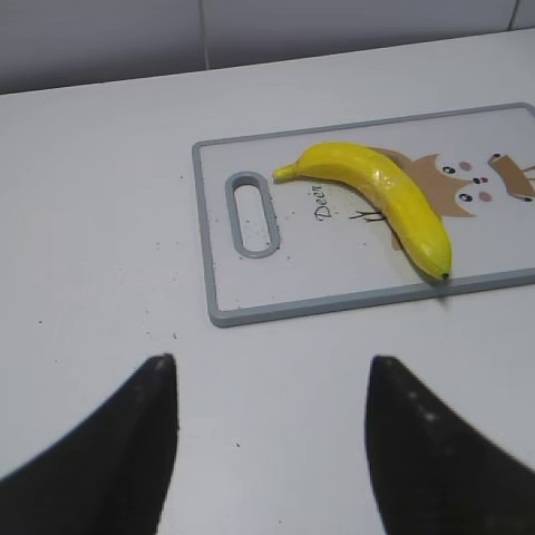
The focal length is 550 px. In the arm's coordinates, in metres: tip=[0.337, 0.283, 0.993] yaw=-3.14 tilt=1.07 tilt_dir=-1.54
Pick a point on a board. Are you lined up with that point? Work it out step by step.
Board: at (237, 279)
Going straight down, the gripper lands: below the image
Gap right in the image ≈ -0.035 m
Gap up in the image ≈ 0.218 m
Image right, in the arm's axes = (cos(yaw), sin(yaw)) = (cos(-3.14), sin(-3.14)) = (-1.000, -0.002)
Image up, in the arm's axes = (-sin(yaw), cos(yaw)) = (0.002, -1.000)
Move = gap right × image right + gap up × image up = -0.035 × (-1.000, -0.002) + 0.218 × (0.002, -1.000) = (0.035, -0.218) m
New position = tip + move = (0.337, 0.283) + (0.035, -0.218) = (0.372, 0.065) m
Distance to move = √(0.035² + (-0.218)²) = 0.221 m
Lined up (within 0.02 m)? 0.221 ≥ 0.02, so no
